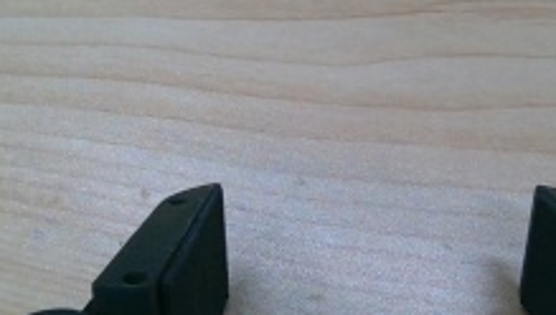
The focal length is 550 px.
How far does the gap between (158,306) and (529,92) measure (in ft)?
0.343

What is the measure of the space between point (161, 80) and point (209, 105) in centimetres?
1.5

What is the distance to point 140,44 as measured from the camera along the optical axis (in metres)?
0.146

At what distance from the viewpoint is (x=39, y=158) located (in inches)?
5.05

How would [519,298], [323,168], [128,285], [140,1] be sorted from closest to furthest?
[128,285], [519,298], [323,168], [140,1]

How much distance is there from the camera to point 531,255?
89mm

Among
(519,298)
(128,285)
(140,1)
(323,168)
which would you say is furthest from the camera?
(140,1)

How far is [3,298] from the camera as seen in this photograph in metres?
0.109

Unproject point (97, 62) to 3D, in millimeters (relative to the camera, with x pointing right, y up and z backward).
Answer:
(-44, 23, -144)

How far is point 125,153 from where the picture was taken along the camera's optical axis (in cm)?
12.8

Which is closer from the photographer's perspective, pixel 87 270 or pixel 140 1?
pixel 87 270

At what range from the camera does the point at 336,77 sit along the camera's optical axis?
137 millimetres

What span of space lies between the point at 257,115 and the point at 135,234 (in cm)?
5.9

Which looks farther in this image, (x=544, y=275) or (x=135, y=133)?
(x=135, y=133)

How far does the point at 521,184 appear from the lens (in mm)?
117

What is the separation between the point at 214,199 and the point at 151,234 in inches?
0.63

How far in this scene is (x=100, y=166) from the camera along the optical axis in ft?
0.414

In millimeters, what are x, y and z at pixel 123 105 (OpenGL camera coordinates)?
(-36, 12, -136)

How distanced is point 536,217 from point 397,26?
75 mm

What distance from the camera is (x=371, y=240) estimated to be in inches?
4.38

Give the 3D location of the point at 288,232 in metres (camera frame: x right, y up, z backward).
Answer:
(0.002, -0.016, -0.114)

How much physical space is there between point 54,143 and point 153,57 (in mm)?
32

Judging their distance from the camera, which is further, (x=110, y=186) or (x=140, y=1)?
(x=140, y=1)
